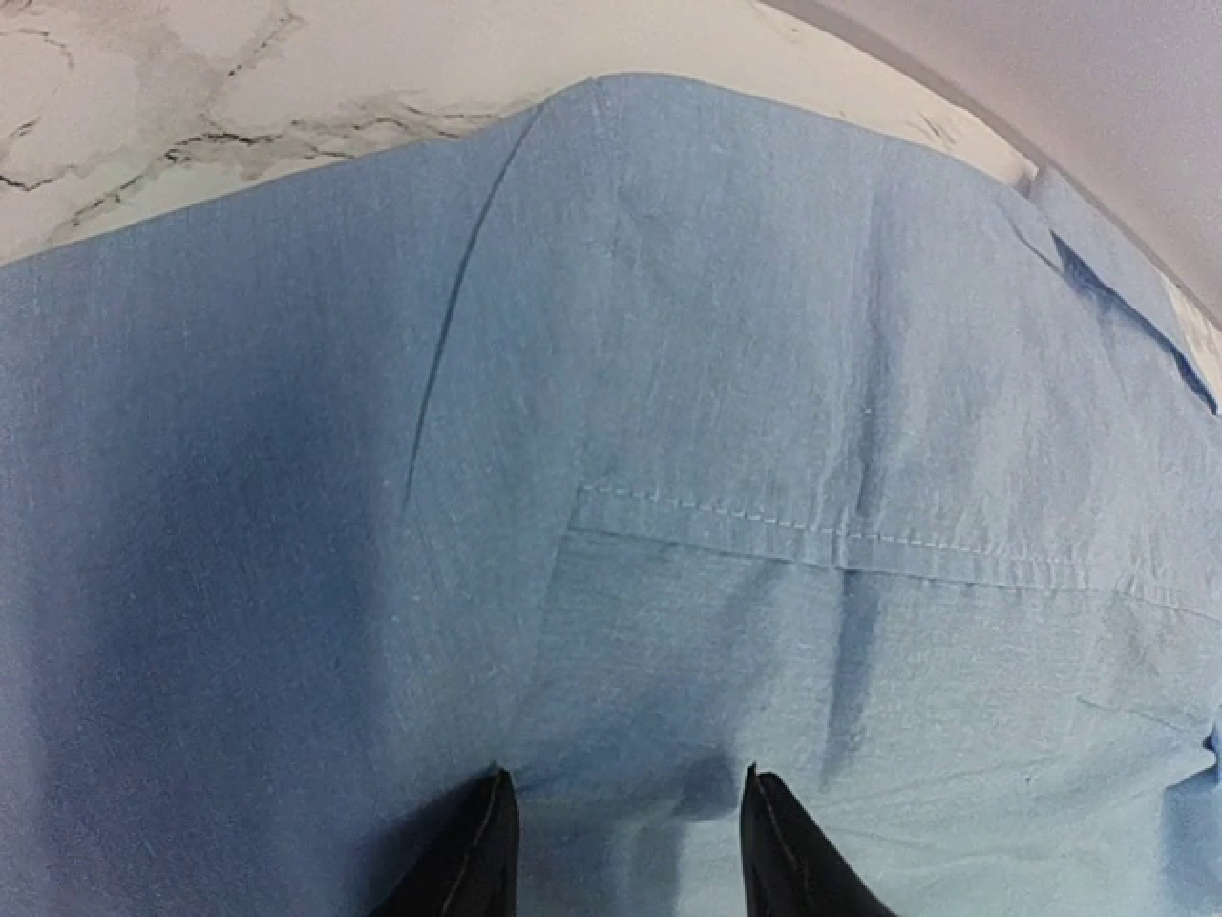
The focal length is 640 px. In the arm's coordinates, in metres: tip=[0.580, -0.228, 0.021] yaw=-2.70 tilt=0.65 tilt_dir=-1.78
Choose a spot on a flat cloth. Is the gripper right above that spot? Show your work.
Flat cloth: at (726, 383)
Going straight down, the gripper lands at: (613, 791)
Offset right in the picture ≈ 0.024 m
Offset up in the picture ≈ 0.070 m
Picture right, in the arm's axes = (cos(yaw), sin(yaw)) = (cos(-2.70), sin(-2.70)) = (-0.904, -0.427)
Picture up, in the arm's axes = (-sin(yaw), cos(yaw)) = (0.427, -0.904)
Move = offset right × picture right + offset up × picture up = 0.024 × (-0.904, -0.427) + 0.070 × (0.427, -0.904) = (0.008, -0.074) m
New position = tip + move = (0.580, -0.228) + (0.008, -0.074) = (0.588, -0.302) m
Length of the move = √(0.008² + (-0.074)²) = 0.074 m
Lined up (within 0.02 m)? 0.074 ≥ 0.02, so no
